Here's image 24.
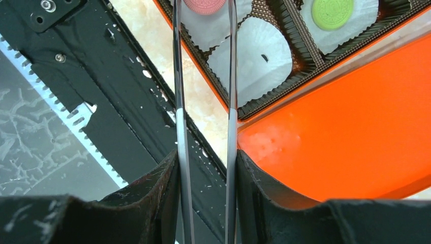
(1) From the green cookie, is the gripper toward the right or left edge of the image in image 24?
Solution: Left.
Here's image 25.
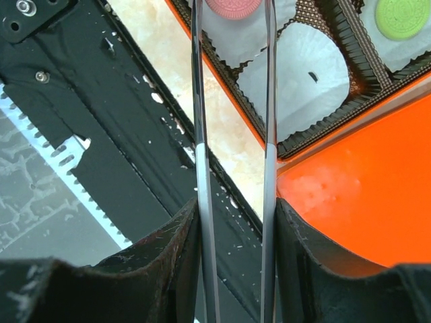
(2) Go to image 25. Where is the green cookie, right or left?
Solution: Right.
